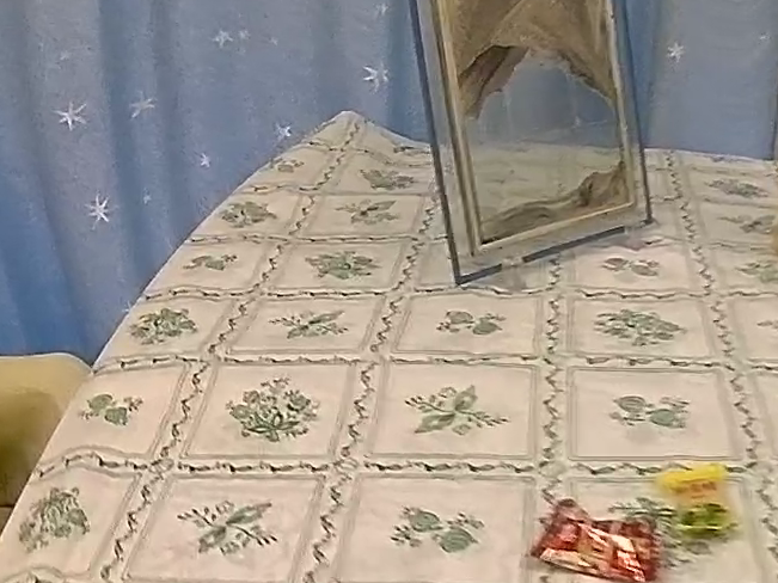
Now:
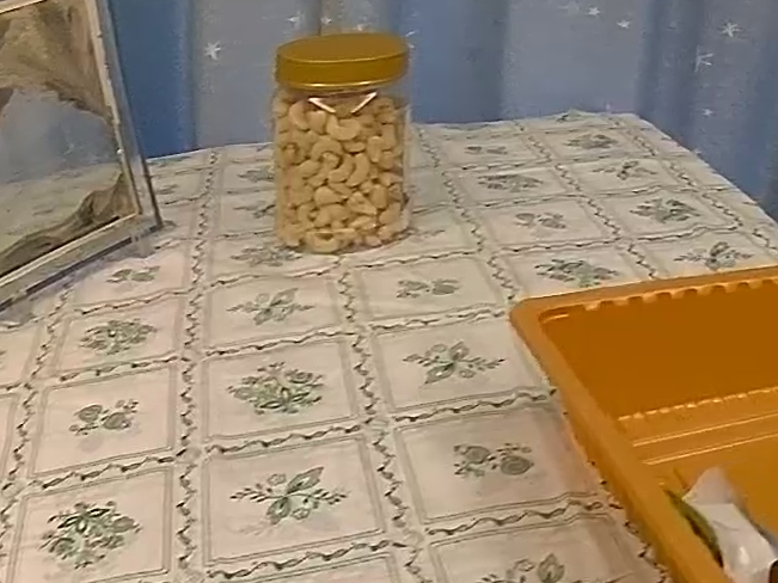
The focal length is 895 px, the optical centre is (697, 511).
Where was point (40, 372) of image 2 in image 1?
[556, 348]
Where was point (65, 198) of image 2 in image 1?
[564, 173]
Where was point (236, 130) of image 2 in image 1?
[684, 136]
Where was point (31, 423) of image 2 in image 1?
[560, 401]
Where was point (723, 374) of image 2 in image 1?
out of view
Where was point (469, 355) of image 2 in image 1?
out of view
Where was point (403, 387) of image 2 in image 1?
out of view
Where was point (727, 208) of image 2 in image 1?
out of view
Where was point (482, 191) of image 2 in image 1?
out of view
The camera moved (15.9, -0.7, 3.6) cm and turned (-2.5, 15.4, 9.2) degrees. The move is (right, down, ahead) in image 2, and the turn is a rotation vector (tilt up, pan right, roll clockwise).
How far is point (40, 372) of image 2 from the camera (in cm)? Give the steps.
Same point in image 1: (556, 348)
Lens distortion: too large to triangulate
Depth ≈ 40.6 cm
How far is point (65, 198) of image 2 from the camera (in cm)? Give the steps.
Same point in image 1: (564, 173)
Lens distortion: too large to triangulate
Depth ≈ 45.9 cm
